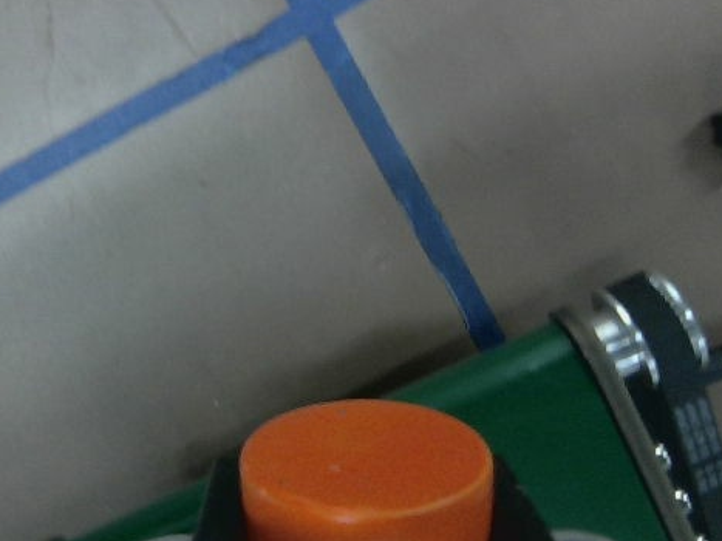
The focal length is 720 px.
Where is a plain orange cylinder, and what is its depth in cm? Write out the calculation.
Location: (367, 492)
Edge pixels: (243, 503), (490, 503)
Span in the image = 490 - 243 = 247 px
Physical span ≈ 4.4 cm
Distance from the camera = focal length * physical span / span in the image = 720 * 4.4 / 247 = 12.8 cm
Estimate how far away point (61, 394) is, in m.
0.251
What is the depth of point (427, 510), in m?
0.121
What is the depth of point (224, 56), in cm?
23.1
